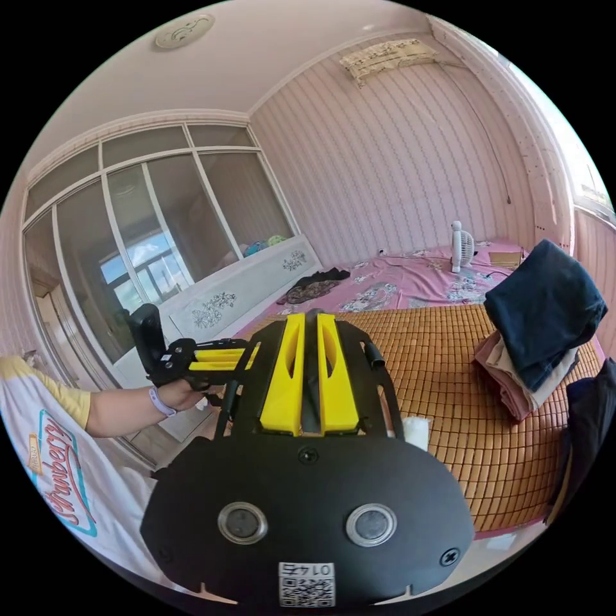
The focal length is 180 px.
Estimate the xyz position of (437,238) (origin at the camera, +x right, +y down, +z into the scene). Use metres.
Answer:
(1.133, -0.663, 1.243)

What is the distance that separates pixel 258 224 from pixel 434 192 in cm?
189.4

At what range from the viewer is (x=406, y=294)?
0.857 m

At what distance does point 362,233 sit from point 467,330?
1444mm

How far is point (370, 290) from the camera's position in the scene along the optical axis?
1.080 meters

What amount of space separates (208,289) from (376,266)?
132.3cm

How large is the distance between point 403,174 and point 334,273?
1089 millimetres

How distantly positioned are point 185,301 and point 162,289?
279 mm

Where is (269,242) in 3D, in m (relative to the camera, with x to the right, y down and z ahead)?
(-0.391, -0.755, 1.768)

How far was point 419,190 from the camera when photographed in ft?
3.658

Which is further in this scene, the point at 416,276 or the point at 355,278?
the point at 355,278

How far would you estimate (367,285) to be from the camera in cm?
118.2

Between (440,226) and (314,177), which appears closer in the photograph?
(440,226)

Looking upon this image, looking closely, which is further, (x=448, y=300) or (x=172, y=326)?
(x=172, y=326)

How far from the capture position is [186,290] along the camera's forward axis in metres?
1.062

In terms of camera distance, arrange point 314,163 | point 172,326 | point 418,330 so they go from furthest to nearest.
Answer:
point 314,163 → point 172,326 → point 418,330

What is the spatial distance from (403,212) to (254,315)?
156.9 centimetres

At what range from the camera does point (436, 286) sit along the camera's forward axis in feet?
2.610

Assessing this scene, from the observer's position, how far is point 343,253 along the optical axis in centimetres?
186.8

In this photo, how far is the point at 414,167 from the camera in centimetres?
102.4

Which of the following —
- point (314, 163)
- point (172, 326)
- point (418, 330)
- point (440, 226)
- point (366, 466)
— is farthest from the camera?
point (314, 163)

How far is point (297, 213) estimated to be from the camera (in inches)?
74.06

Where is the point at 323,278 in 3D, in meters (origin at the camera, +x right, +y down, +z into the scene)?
(0.137, -0.316, 1.535)
